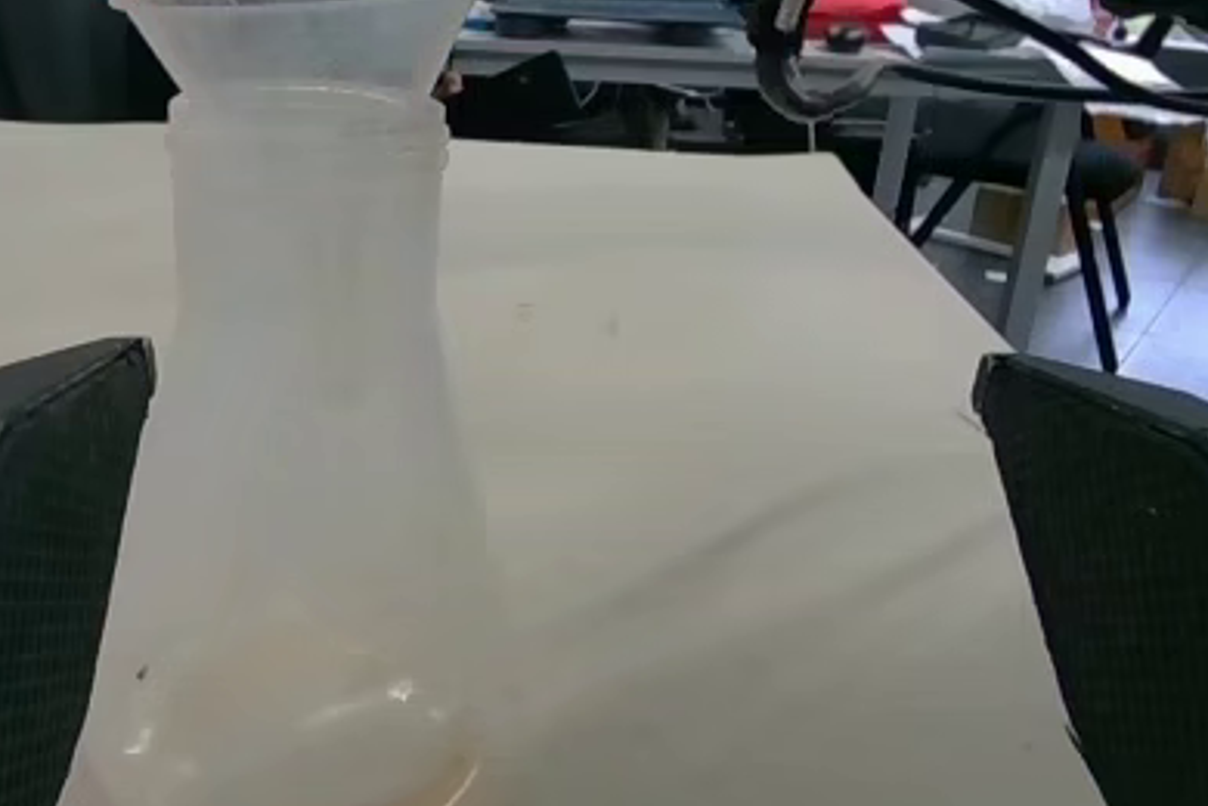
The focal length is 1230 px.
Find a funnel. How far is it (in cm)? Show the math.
Location: (373, 29)
Edges: (148, 40), (460, 30)
Apparent span = √((460 - 148)² + (40 - 30)²) = 312 px
Physical span ≈ 4.3 cm
Depth = focal length × physical span / apparent span = 1230 × 4.3 / 312 = 17.0 cm
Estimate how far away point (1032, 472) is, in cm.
9.5
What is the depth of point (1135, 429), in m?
0.079
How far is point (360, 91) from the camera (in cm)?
16.4
